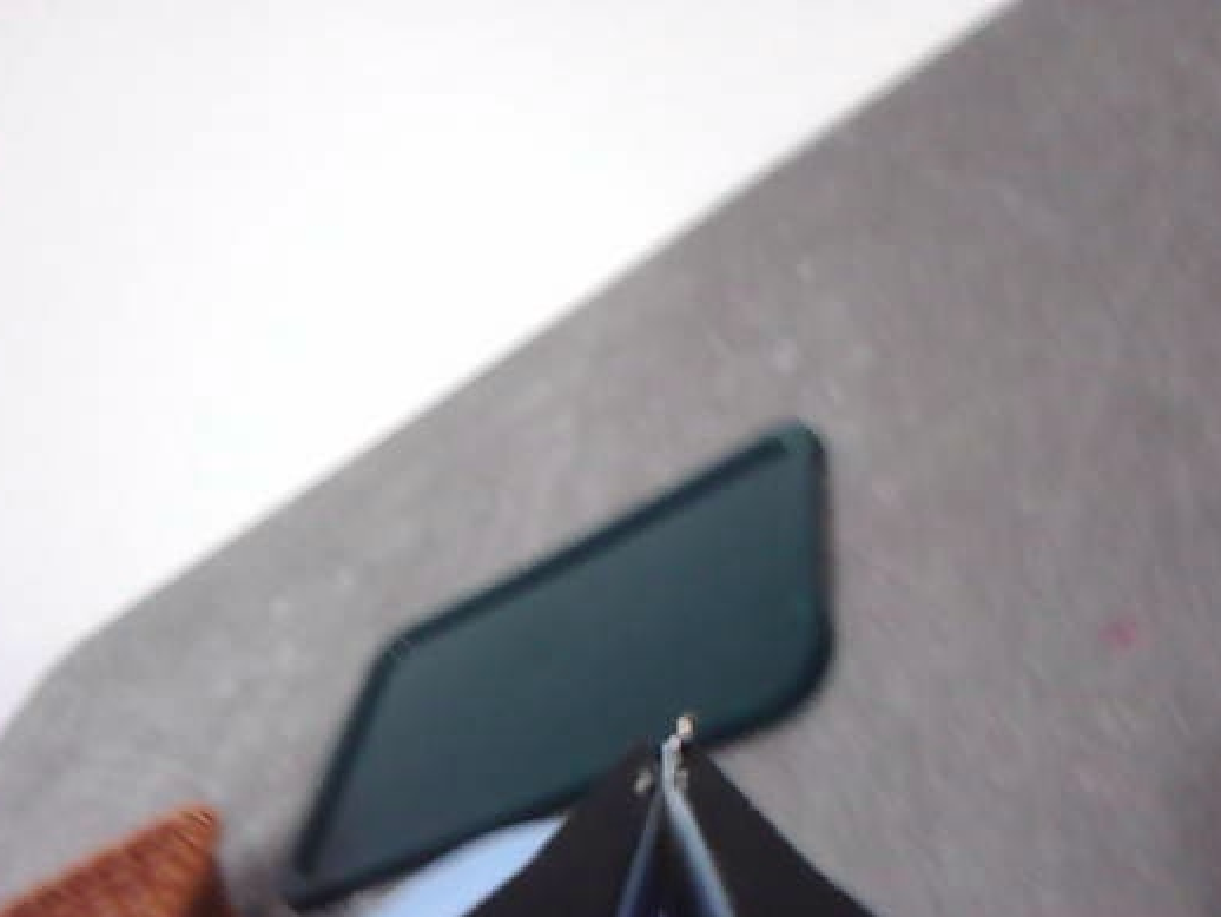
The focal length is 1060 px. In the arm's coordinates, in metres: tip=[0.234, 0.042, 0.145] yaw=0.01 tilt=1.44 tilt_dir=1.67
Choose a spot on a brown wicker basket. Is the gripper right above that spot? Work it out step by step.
Brown wicker basket: pixel (135, 908)
Where the gripper would land: below the image
Offset right in the image: about -0.325 m
Offset up in the image: about 0.218 m
Image right, in the arm's axes = (cos(yaw), sin(yaw)) = (cos(0.01), sin(0.01)) = (1.000, 0.010)
Image up, in the arm's axes = (-sin(yaw), cos(yaw)) = (-0.010, 1.000)
Move = offset right * image right + offset up * image up = -0.325 * (1.000, 0.010) + 0.218 * (-0.010, 1.000) = (-0.327, 0.215) m
New position = tip + move = (0.234, 0.042) + (-0.327, 0.215) = (-0.093, 0.257) m
Distance to move = sqrt((-0.327)^2 + 0.215^2) = 0.391 m
Lined up (within 0.02 m)? 0.391 >= 0.02, so no
